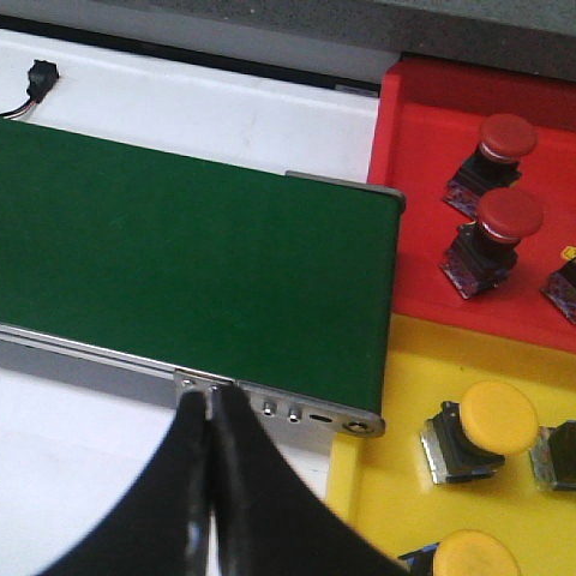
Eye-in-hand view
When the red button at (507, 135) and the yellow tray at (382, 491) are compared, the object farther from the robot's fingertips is the red button.
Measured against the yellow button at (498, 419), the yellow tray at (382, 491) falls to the left in the image.
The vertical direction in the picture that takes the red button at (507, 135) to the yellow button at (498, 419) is down.
